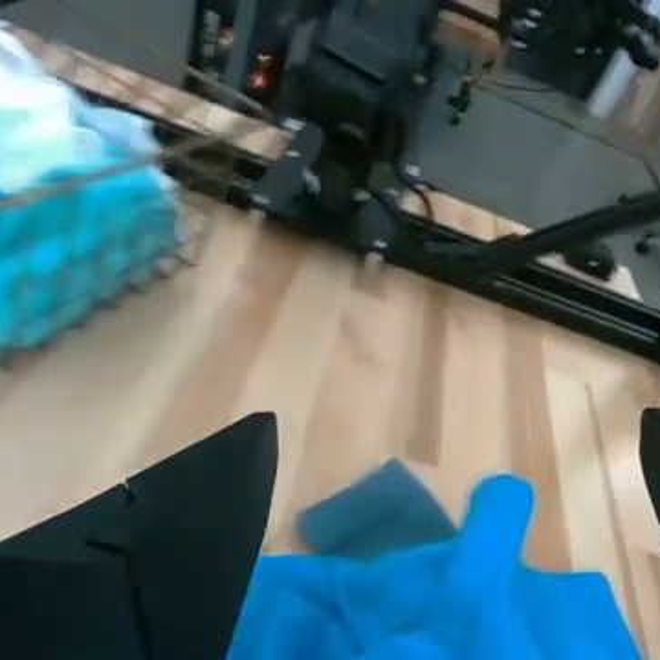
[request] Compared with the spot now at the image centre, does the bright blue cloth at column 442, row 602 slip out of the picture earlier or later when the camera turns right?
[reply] Later
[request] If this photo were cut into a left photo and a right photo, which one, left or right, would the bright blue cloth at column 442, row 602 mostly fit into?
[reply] Right
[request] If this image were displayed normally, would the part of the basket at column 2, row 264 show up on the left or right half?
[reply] Left
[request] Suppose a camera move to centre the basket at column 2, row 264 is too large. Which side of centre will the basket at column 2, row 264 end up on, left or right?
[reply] Right
